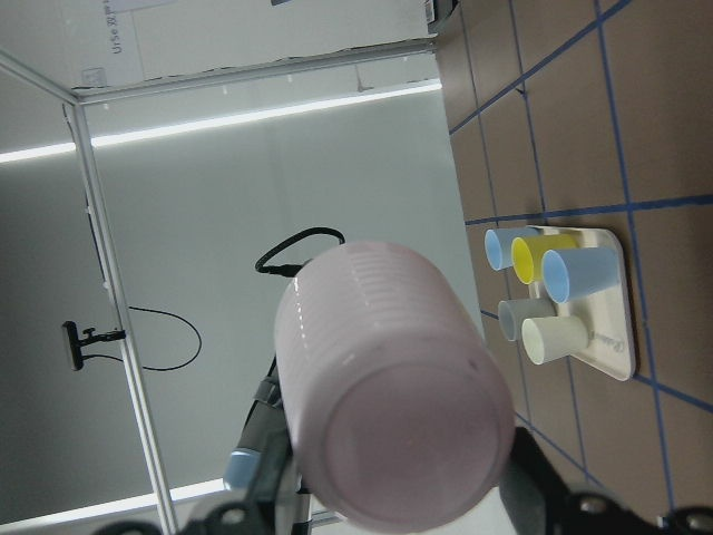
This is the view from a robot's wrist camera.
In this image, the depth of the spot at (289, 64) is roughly 53 inches.
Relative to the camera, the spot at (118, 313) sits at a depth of 52 inches.
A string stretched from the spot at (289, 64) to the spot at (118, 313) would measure 31 inches.
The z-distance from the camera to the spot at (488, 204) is 46 inches.
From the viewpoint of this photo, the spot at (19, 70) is 40 inches away.
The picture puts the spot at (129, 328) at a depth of 52 inches.
